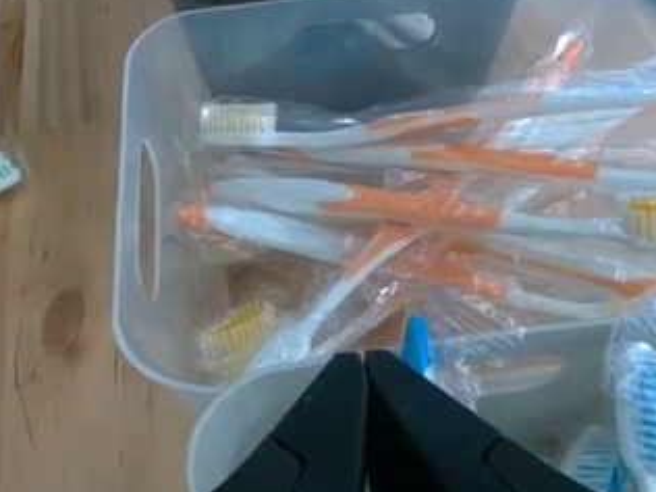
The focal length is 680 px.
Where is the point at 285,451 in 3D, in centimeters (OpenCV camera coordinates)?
(-0.4, 2.1, 6.9)

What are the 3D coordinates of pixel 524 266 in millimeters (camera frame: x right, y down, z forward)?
(60, 6, 206)

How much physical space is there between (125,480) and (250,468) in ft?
0.58

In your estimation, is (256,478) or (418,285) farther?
(418,285)

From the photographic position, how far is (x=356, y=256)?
0.22m

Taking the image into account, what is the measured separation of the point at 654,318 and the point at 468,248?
0.230ft

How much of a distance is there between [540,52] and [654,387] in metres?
0.15

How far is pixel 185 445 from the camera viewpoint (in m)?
0.23

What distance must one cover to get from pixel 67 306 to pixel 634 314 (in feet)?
0.66

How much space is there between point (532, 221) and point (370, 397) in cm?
12.9

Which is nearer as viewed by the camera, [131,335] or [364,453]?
[364,453]

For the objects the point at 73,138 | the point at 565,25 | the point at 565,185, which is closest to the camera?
the point at 565,185

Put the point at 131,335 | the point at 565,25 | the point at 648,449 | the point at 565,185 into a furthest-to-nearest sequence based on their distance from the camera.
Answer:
the point at 565,25 → the point at 565,185 → the point at 131,335 → the point at 648,449

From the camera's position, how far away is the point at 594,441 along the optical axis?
180 millimetres

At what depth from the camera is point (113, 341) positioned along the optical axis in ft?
0.82

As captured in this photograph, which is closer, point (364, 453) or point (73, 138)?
point (364, 453)

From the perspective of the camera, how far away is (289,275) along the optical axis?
0.770 ft

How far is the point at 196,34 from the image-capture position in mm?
234

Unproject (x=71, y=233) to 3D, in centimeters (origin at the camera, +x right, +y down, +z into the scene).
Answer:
(-10.8, -0.5, 27.9)

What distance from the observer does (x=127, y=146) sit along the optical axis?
203 millimetres

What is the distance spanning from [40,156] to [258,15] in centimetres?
13.4

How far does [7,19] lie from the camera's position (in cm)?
35.9

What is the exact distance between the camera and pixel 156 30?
225 mm
